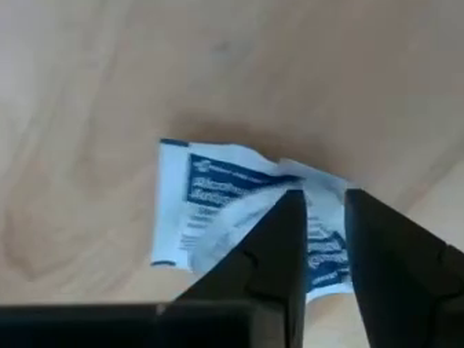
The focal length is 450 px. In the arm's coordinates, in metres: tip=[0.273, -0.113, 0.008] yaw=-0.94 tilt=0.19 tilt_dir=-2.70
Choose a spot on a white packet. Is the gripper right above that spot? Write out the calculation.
White packet: pixel (225, 185)
Going straight down, the gripper lands at: (318, 178)
Offset right in the image ~ -0.025 m
Offset up in the image ~ 0.000 m
Image right, in the arm's axes = (cos(yaw), sin(yaw)) = (cos(-0.94), sin(-0.94)) = (0.590, -0.808)
Image up, in the arm's axes = (-sin(yaw), cos(yaw)) = (0.808, 0.590)
Move = offset right * image right + offset up * image up = -0.025 * (0.590, -0.808) + 0.000 * (0.808, 0.590) = (-0.015, 0.020) m
New position = tip + move = (0.273, -0.113) + (-0.015, 0.020) = (0.258, -0.093) m
Length of the move = sqrt((-0.015)**2 + 0.020**2) = 0.025 m
Lined up (within 0.02 m)? 0.025 >= 0.02, so no
